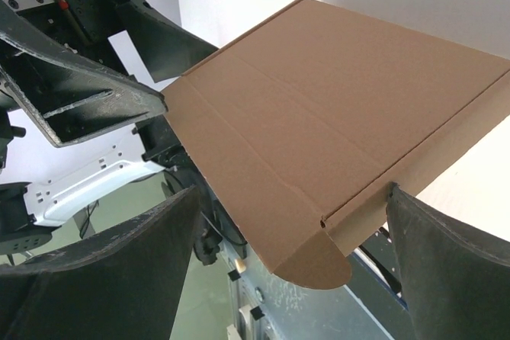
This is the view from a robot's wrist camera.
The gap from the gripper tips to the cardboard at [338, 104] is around 0.063 m.
